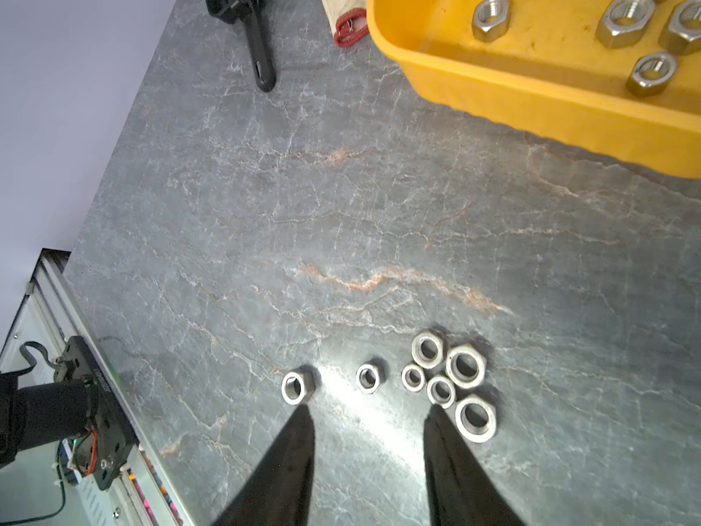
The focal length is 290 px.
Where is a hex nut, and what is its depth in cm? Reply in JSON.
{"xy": [490, 19], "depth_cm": 21.5}
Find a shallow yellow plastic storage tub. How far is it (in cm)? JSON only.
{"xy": [657, 134], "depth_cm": 12.6}
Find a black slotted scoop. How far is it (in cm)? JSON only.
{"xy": [265, 72], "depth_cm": 30.2}
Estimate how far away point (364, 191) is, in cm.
24.5
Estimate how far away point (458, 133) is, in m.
0.217
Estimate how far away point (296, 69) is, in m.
0.300
